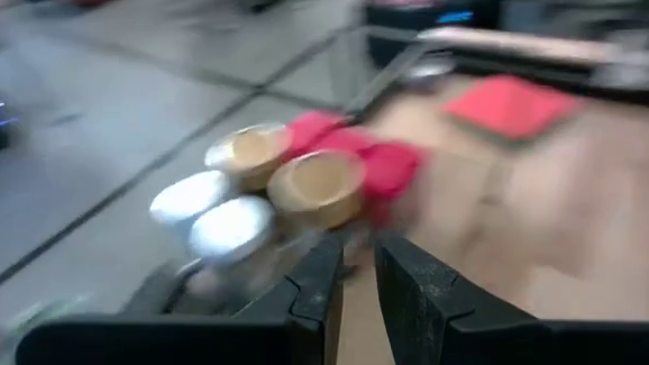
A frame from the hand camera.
I want to know how far pixel (12, 162) is from the camera. Answer: 2268 mm
I want to know how far pixel (508, 272) is from the camera. Answer: 356 mm
I want to know how far pixel (292, 229) is from the camera. Answer: 270 mm
I want to know how far pixel (193, 74) is from the camera. Answer: 2843 mm
I want to know how far pixel (255, 297) is from the camera. Answer: 254 mm
I want to know how far pixel (386, 127) is from the camera. Answer: 557 mm
Find the depth of pixel (564, 33). Answer: 2053 mm
What is the distance between pixel (564, 33) and pixel (386, 127), measured point to point? Answer: 2101 mm
